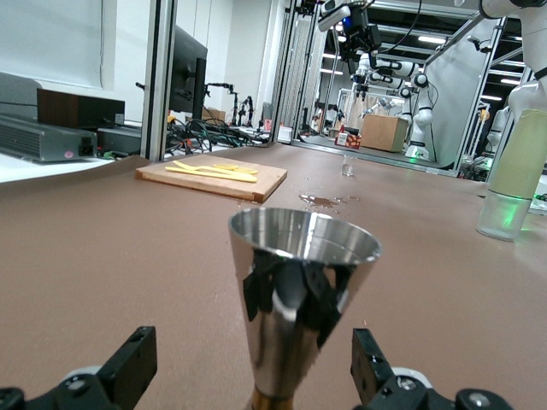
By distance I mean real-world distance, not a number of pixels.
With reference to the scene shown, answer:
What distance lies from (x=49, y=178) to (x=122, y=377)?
19.99 inches

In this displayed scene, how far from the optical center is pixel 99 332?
0.210 meters

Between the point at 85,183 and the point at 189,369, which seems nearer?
the point at 189,369

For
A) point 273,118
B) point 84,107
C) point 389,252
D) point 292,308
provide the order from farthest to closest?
1. point 273,118
2. point 84,107
3. point 389,252
4. point 292,308

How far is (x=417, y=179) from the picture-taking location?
134.8 centimetres

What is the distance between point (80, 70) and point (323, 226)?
10.292 ft

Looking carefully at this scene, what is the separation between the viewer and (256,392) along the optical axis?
0.161 m

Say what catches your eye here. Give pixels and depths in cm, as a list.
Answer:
- shiny steel cone-shaped measuring cup (295, 298): 10.5 cm

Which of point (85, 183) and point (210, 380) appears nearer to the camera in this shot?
point (210, 380)

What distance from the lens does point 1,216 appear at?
1.159 ft

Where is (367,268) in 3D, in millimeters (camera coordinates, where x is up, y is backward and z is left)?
(-20, -108, -30)

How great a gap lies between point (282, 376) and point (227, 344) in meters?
0.097

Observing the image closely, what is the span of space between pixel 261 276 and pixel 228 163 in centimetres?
73.9

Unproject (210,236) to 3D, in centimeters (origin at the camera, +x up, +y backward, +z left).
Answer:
(-3.3, -39.7, 7.9)

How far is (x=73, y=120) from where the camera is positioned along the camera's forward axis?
67.7 cm

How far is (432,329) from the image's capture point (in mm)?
279

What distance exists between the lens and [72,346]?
19.5 centimetres

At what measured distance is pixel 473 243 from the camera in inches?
21.98
